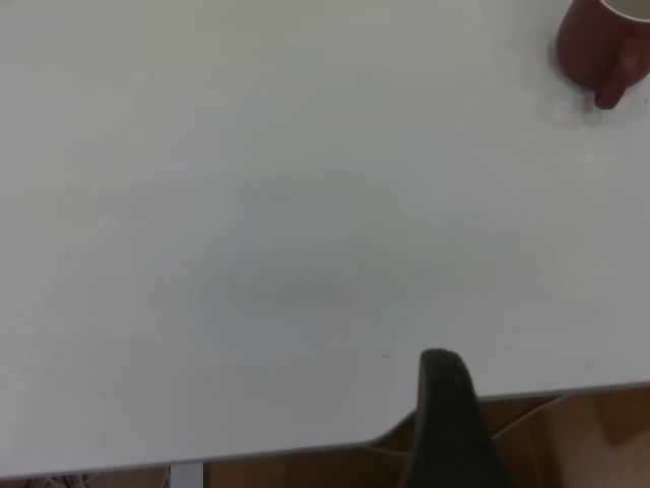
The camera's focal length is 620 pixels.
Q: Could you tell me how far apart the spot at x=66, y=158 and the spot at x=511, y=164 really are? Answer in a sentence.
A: The spot at x=66, y=158 and the spot at x=511, y=164 are 390 mm apart.
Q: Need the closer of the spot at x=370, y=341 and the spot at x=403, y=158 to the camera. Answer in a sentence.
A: Of the spot at x=370, y=341 and the spot at x=403, y=158, the camera is closer to the spot at x=370, y=341.
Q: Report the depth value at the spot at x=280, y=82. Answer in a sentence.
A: The camera is separated from the spot at x=280, y=82 by 589 mm.
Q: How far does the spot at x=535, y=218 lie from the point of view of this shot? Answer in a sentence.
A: The estimated depth of the spot at x=535, y=218 from the camera is 530 mm.
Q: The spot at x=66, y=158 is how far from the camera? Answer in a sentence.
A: Along the camera's viewing axis, the spot at x=66, y=158 is 547 mm out.
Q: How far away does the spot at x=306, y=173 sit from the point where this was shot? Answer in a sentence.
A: The distance from the camera to the spot at x=306, y=173 comes out to 545 mm.
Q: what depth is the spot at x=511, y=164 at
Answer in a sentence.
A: In camera coordinates, the spot at x=511, y=164 has a depth of 553 mm.
